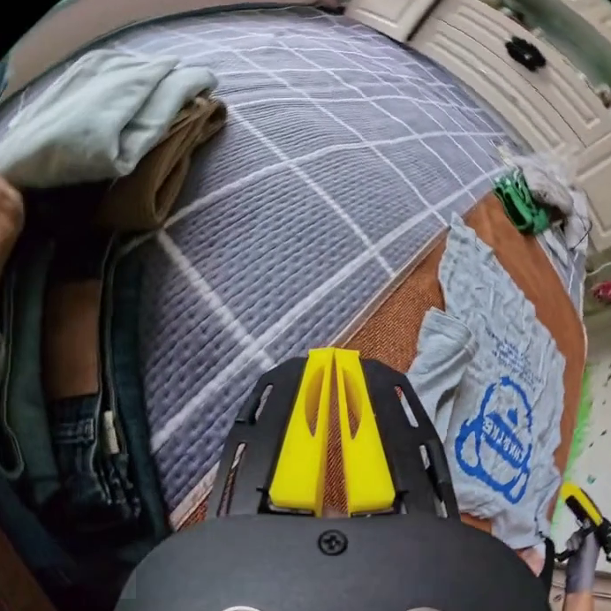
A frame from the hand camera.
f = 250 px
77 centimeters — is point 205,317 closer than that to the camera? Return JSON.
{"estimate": true}
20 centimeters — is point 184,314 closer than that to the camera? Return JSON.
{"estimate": false}
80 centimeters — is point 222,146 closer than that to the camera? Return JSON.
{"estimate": true}
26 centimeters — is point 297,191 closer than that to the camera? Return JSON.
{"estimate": false}
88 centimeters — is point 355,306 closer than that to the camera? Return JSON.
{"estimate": true}
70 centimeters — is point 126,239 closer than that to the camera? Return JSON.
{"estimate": true}
